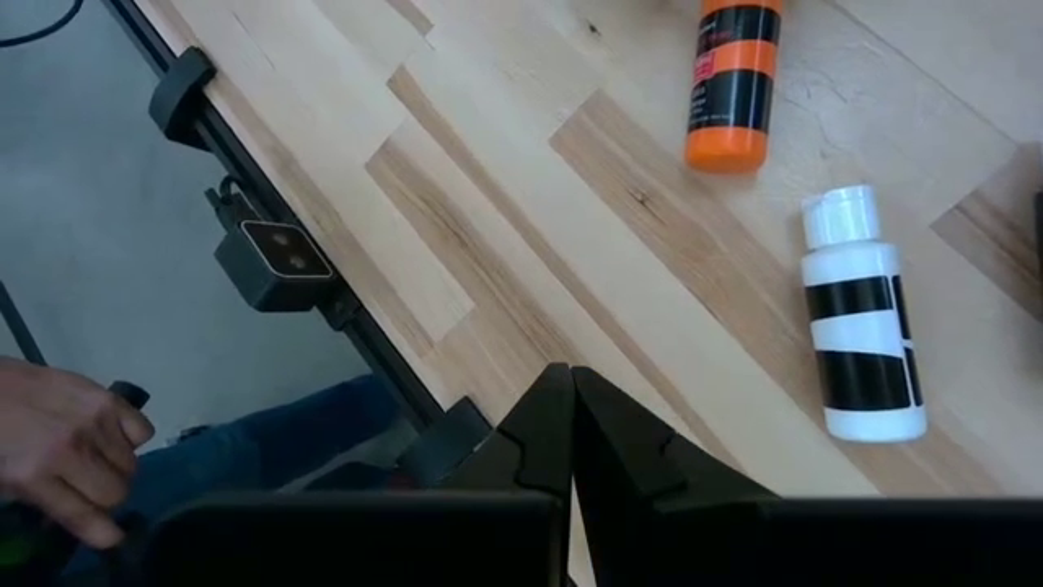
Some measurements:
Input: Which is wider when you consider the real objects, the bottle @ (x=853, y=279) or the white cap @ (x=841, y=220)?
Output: bottle
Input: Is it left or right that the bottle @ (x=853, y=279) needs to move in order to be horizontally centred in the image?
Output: left
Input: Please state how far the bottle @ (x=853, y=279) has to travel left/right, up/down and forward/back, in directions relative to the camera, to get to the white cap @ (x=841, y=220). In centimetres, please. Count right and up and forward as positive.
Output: [-0.2, 2.3, 0.4]
